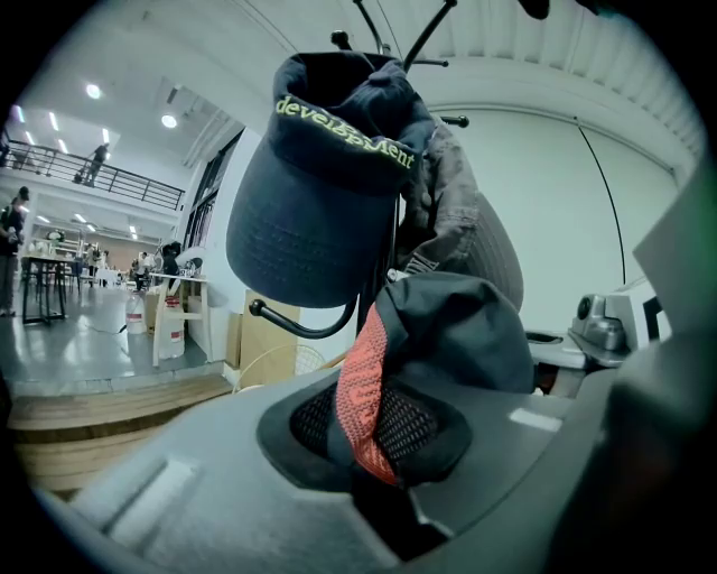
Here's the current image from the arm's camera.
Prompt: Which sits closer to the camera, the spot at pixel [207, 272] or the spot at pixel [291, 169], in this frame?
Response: It looks like the spot at pixel [291, 169] is nearer.

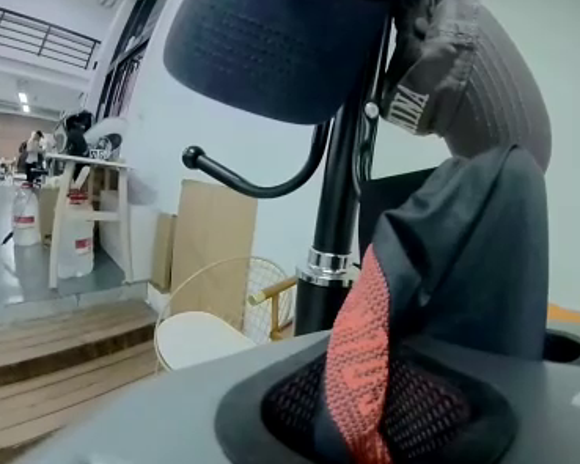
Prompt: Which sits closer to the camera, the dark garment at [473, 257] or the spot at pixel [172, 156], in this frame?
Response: It looks like the dark garment at [473, 257] is nearer.

